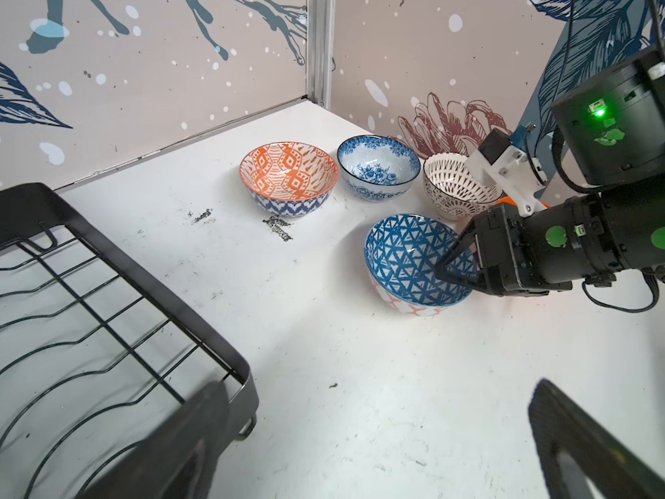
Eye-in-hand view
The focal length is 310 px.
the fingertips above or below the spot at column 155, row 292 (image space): Below
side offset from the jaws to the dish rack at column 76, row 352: Left by 24.2cm
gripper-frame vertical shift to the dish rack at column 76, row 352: Down by 11.8cm
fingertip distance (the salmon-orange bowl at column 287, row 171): 37.8cm
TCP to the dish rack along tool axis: 12.1cm
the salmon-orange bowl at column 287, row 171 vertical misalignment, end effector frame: Down by 5.3cm
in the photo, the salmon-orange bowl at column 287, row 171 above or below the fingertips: Above
